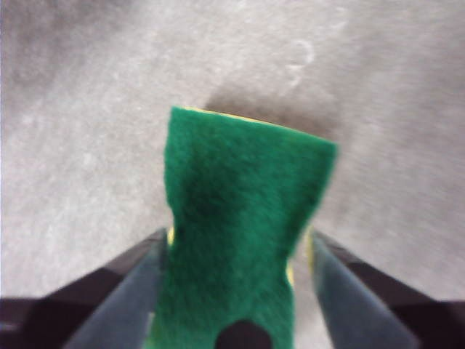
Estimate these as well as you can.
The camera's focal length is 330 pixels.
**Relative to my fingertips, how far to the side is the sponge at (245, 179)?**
right: 0.3 cm

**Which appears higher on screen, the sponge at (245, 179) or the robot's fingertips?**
the sponge at (245, 179)

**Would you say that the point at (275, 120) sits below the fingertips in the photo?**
no

